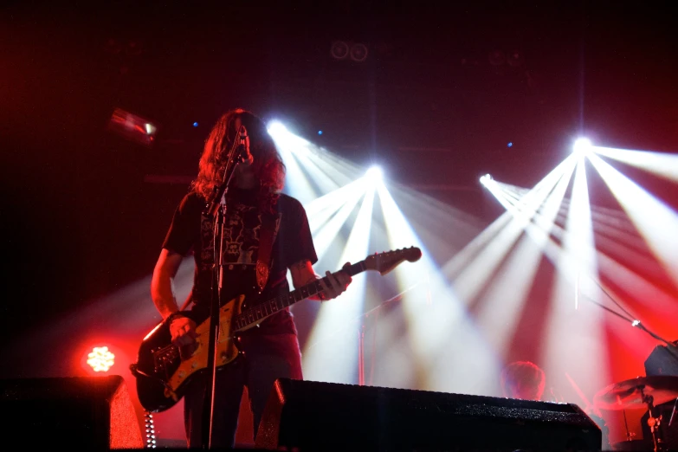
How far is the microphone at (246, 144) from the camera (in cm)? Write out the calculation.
Edge pixels: (244, 125), (248, 163)
Physical size parallel to the image plane ≈ 15.6 cm
Size in the image = √((248 - 244)² + (163 - 125)²) = 38 px
Focal length ≈ 560 px
Distance = focal length · physical size / size in the image = 560 · 15.6 / 38 = 229.9 cm
